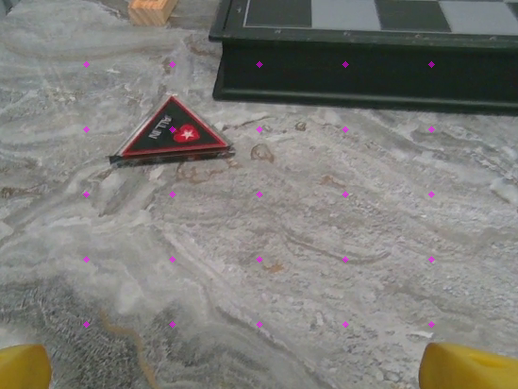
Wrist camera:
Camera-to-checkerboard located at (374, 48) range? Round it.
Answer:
8 in
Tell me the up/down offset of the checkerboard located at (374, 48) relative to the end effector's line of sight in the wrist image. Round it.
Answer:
3 in up
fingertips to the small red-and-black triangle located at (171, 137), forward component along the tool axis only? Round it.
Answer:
6 in
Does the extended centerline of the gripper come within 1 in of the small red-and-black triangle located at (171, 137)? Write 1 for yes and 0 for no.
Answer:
0
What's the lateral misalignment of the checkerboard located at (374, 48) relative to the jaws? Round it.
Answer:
3 in to the right
